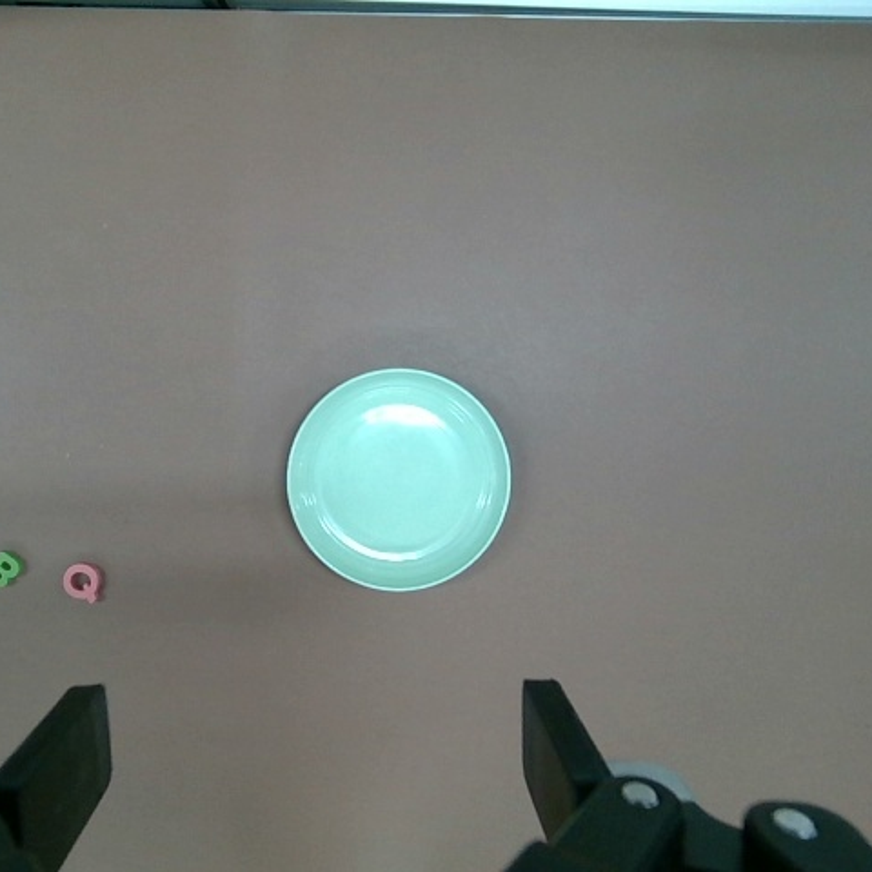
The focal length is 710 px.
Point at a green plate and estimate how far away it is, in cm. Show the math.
Pixel: (400, 467)
Edges: (287, 479), (509, 479)
Apparent span = 509 − 287 = 222 px
Real span ≈ 19.7 cm
Depth = focal length × real span ÷ apparent span = 710 × 19.7 ÷ 222 = 63.0 cm
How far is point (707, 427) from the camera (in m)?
0.645
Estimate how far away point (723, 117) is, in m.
0.633
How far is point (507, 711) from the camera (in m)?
0.655
